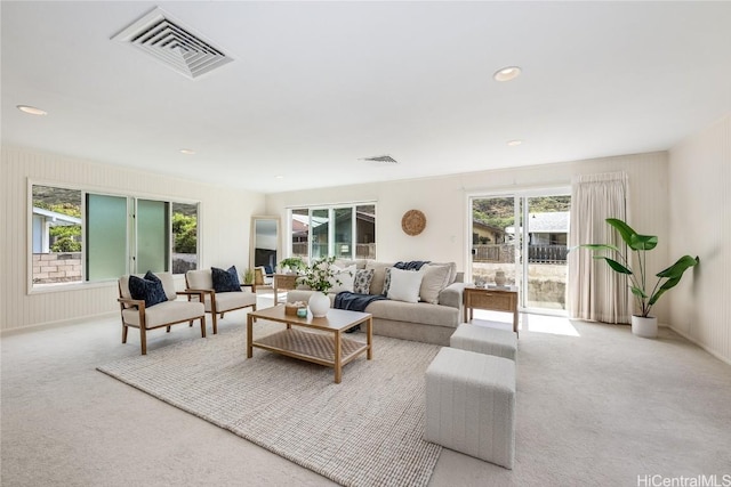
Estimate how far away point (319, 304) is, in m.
3.14
